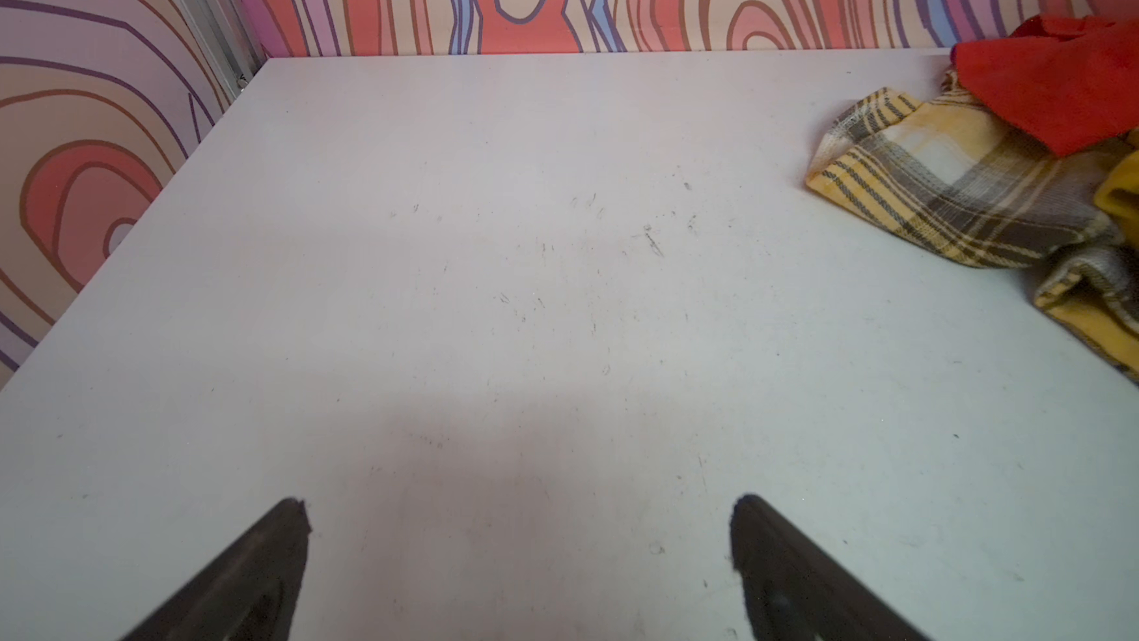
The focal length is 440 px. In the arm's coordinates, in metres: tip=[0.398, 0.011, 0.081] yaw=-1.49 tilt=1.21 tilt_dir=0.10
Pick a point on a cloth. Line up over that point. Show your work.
Cloth: pixel (1032, 77)
Where the gripper would land: (519, 591)
Offset right in the image: about 0.290 m
Offset up in the image: about 0.212 m
Image right, in the arm's axes = (cos(yaw), sin(yaw)) = (cos(-1.49), sin(-1.49)) = (0.081, -0.997)
Image up, in the arm's axes = (-sin(yaw), cos(yaw)) = (0.997, 0.081)
Move = offset right * image right + offset up * image up = 0.290 * (0.081, -0.997) + 0.212 * (0.997, 0.081) = (0.235, -0.272) m
New position = tip + move = (0.398, 0.011) + (0.235, -0.272) = (0.633, -0.261) m
Distance to move = sqrt(0.235^2 + (-0.272)^2) = 0.359 m
Lined up before the move (within 0.02 m)? 0.359 >= 0.02, so no
